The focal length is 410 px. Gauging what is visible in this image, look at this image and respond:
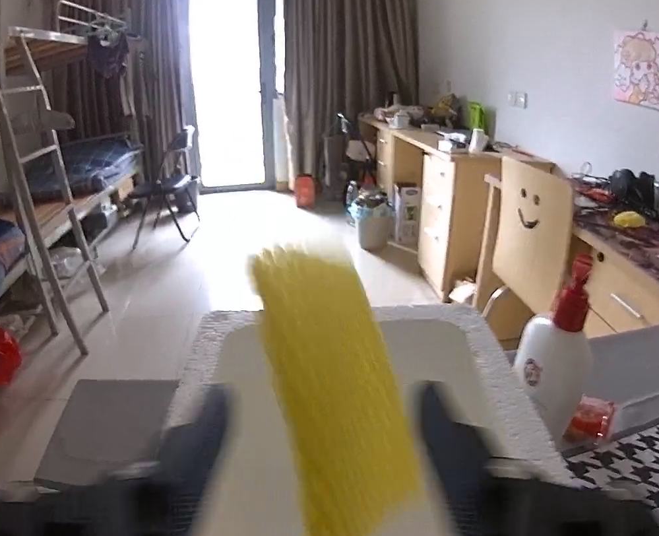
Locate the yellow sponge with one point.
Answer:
(336, 400)

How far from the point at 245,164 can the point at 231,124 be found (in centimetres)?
41.3

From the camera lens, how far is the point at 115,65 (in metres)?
2.225

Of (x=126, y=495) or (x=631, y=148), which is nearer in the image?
(x=126, y=495)

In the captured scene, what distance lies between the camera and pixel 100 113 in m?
3.078

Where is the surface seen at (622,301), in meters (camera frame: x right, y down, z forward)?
(0.687, 0.070, 0.771)

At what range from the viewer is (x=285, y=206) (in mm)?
3336

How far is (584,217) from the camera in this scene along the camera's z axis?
95.9cm

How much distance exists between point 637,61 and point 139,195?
3.061 meters

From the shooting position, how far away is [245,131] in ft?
11.760

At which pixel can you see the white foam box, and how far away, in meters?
[491, 354], 0.212 meters

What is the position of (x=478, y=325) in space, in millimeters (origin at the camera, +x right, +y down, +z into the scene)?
(92, 35, 236)

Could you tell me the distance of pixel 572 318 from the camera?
0.822ft

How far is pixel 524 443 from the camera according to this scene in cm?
15.3

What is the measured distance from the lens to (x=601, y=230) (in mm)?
882

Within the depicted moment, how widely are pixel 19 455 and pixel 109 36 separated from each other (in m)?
2.549

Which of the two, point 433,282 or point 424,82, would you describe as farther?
point 424,82

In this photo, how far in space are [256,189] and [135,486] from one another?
387.8cm

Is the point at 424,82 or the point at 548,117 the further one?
the point at 424,82
